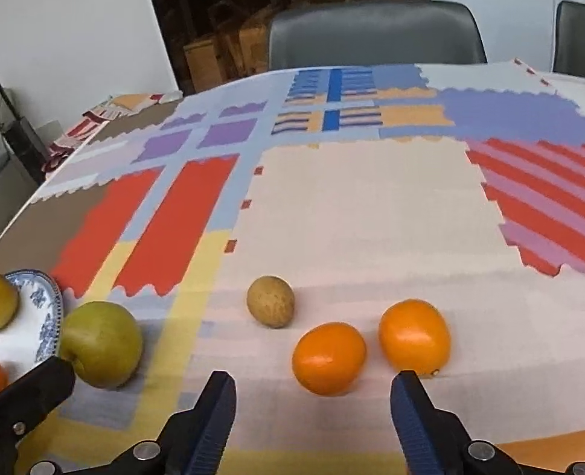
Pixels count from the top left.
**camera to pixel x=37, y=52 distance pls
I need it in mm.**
around 1344mm

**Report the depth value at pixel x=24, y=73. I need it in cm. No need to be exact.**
around 141cm

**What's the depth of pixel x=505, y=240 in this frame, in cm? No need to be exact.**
around 21cm

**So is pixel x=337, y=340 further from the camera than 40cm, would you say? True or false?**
false

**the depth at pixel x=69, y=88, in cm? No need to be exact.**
around 149cm

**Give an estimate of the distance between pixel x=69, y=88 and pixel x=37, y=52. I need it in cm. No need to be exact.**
around 29cm

